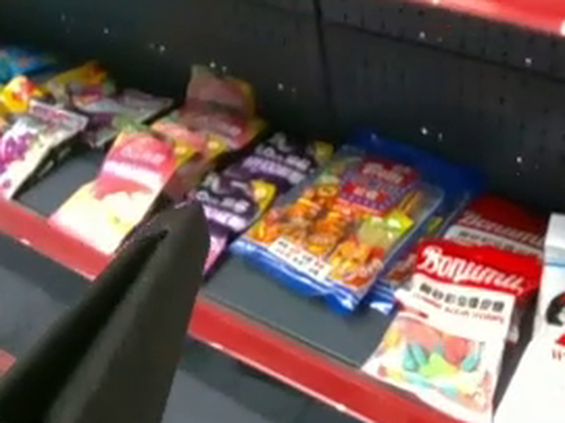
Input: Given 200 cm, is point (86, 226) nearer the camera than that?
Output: Yes.
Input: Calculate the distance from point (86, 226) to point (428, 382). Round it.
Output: 44 cm.
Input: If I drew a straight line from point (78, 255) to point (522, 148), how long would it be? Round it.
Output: 52 cm.
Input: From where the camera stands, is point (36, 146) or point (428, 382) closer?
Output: Point (428, 382).
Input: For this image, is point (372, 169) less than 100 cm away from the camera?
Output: Yes.
